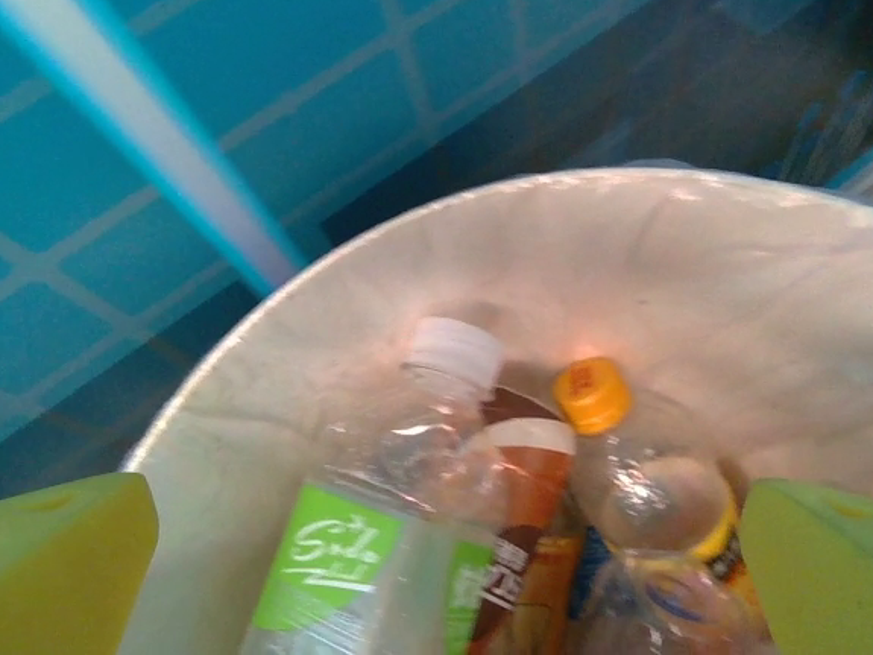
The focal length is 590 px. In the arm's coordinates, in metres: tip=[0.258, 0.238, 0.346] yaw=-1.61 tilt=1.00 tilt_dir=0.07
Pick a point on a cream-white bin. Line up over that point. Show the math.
Cream-white bin: pixel (762, 301)
Where the gripper would land: (513, 575)
Gap right in the picture ~ 0.089 m
Gap up in the picture ~ 0.077 m
Picture right, in the arm's axes = (cos(yaw), sin(yaw)) = (cos(-1.61), sin(-1.61)) = (-0.039, -0.999)
Picture up, in the arm's axes = (-sin(yaw), cos(yaw)) = (0.999, -0.039)
Move = gap right * picture right + gap up * picture up = 0.089 * (-0.039, -0.999) + 0.077 * (0.999, -0.039) = (0.073, -0.092) m
Target = tip + move = (0.258, 0.238) + (0.073, -0.092) = (0.331, 0.146) m
Distance to move = sqrt(0.073**2 + (-0.092)**2) = 0.117 m
Lined up already (within 0.02 m)? 0.117 >= 0.02, so no
